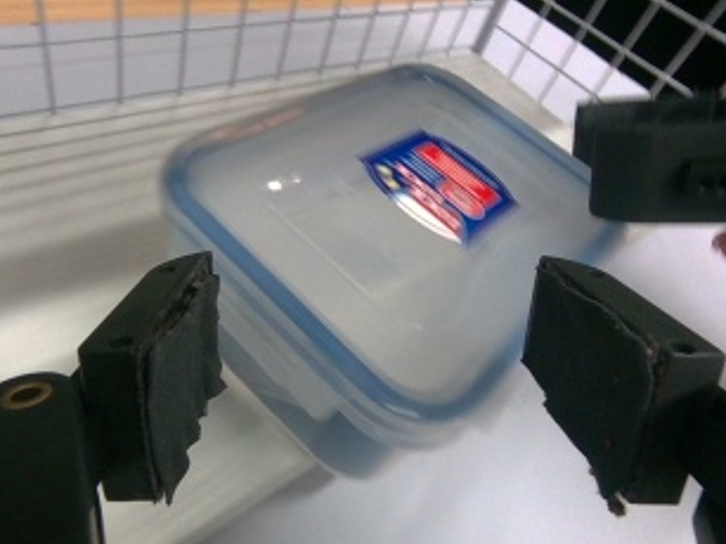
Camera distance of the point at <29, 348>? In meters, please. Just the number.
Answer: 0.130
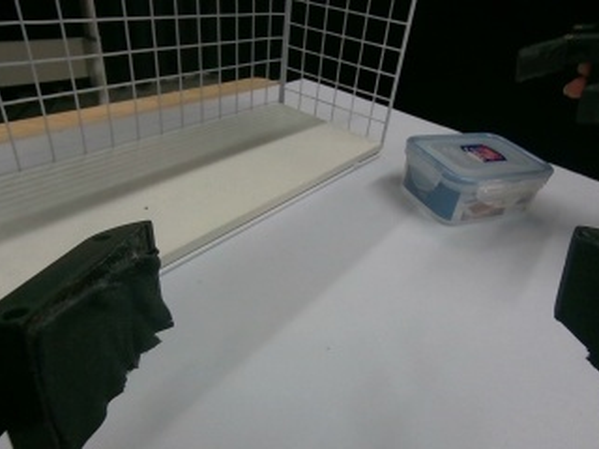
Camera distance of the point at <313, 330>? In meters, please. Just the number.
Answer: 0.245
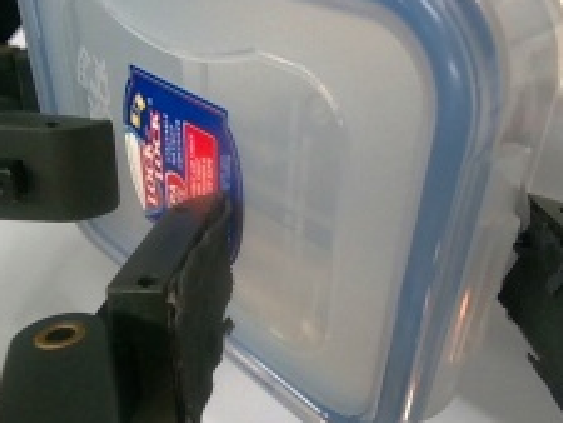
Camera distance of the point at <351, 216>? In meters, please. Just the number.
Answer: 0.081
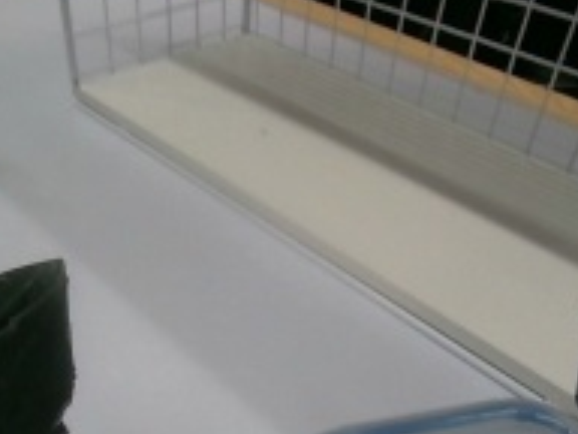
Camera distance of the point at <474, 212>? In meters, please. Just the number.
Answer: 0.341
